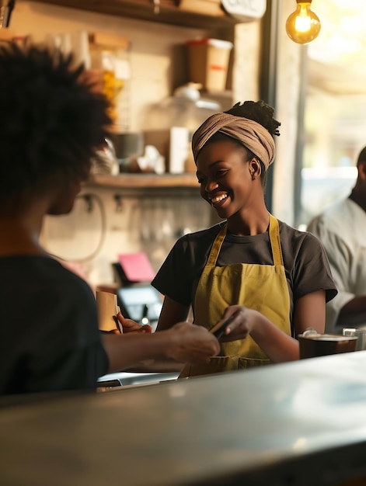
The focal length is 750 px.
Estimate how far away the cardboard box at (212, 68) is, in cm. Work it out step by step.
Edge pixels: (210, 38), (210, 92)
True size ≈ 27.9 cm
Size in pixels = 92 - 38 = 54 px
Depth = focal length × true size / size in pixels = 750 × 27.9 / 54 = 387.5 cm
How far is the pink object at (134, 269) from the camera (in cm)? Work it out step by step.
Edge pixels: (119, 255), (152, 280)
True size ≈ 19.2 cm
Size in pixels = √((152 - 119)² + (280 - 255)²) = 41 px
Depth = focal length × true size / size in pixels = 750 × 19.2 / 41 = 351.2 cm
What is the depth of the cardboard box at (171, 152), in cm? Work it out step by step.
Edge pixels: (171, 127), (171, 173)
True size ≈ 23.5 cm
Size in pixels = 173 - 127 = 46 px
Depth = focal length × true size / size in pixels = 750 × 23.5 / 46 = 383.2 cm
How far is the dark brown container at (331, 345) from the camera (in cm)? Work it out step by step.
Edge pixels: (299, 346), (357, 338)
True size ≈ 10.6 cm
Size in pixels = √((357 - 299)² + (346 - 338)²) = 59 px
Depth = focal length × true size / size in pixels = 750 × 10.6 / 59 = 134.7 cm
